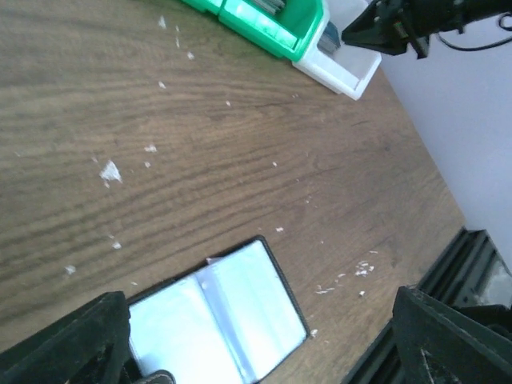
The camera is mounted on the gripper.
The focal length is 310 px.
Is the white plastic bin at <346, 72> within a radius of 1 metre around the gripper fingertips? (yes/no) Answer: Yes
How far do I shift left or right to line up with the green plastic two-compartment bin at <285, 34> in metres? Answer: Right: 0.032 metres
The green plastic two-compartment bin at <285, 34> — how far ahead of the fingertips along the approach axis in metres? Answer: 0.373 metres
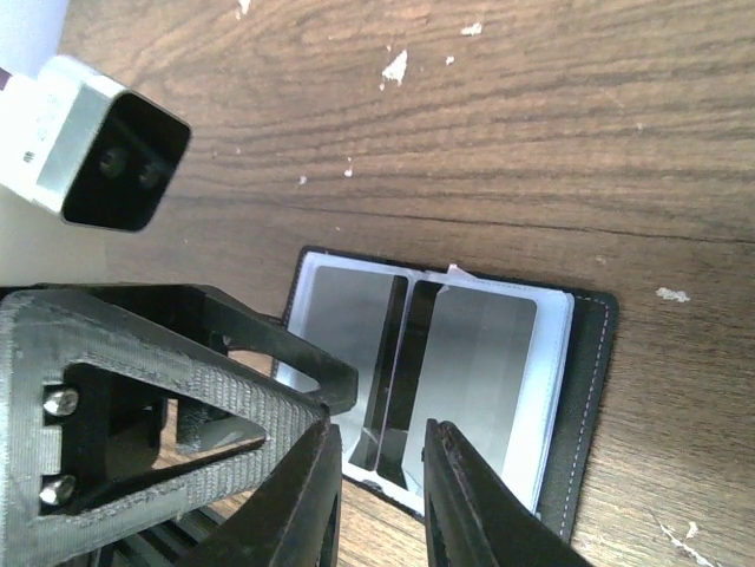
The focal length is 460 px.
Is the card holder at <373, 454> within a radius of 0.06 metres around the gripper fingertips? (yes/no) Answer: No
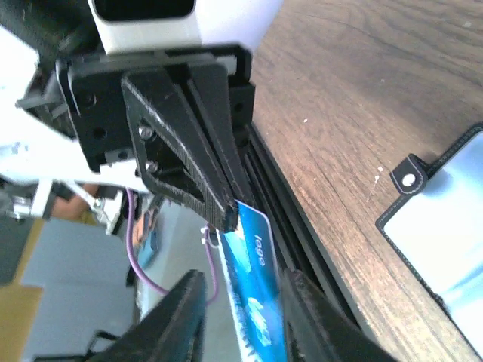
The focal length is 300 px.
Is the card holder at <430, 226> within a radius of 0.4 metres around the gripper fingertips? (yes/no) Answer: Yes
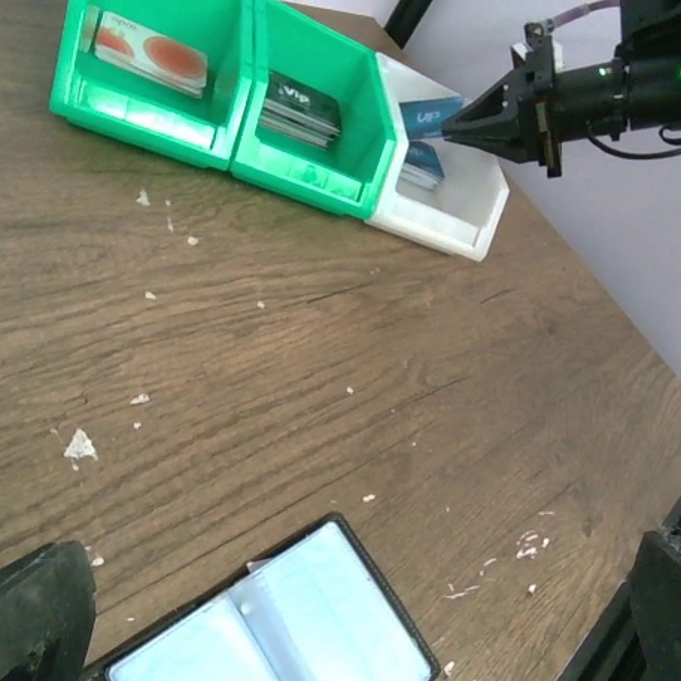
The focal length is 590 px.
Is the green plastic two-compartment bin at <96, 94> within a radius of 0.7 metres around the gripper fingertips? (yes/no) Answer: Yes
